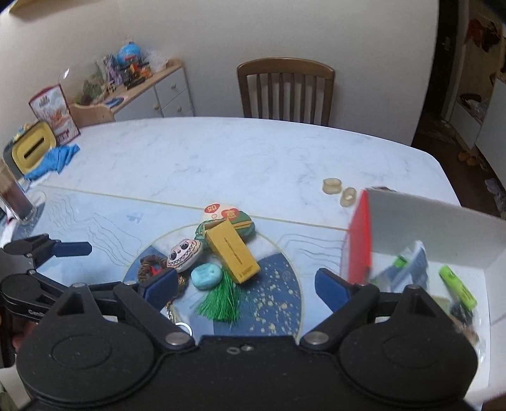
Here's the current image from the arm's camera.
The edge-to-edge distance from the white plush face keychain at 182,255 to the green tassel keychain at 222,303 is 1.3 inches.
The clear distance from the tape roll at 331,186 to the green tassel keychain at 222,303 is 8.2 inches.
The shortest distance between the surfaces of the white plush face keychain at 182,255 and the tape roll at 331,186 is 8.5 inches.
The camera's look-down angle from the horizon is 48 deg.
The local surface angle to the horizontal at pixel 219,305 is 15 deg.
